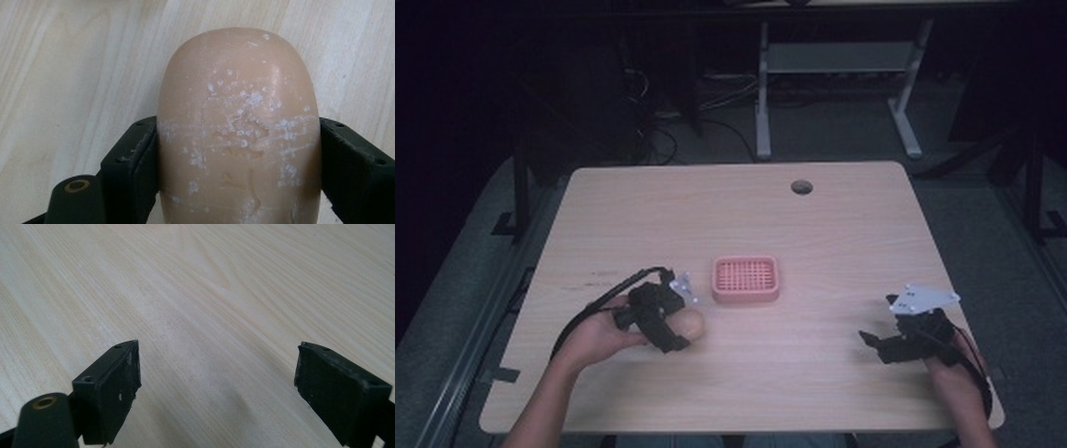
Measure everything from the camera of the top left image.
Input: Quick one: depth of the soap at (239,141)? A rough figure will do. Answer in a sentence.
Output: I'd say 7 centimetres.
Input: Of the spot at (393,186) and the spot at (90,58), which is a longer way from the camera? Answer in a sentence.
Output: My answer is the spot at (90,58).
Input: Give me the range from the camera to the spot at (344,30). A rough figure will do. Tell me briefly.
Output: Approximately 13 centimetres.
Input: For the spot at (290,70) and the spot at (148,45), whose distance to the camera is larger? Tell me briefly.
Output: Farther: the spot at (148,45)
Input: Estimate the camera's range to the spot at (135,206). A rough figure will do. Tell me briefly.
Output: 7 centimetres, roughly.
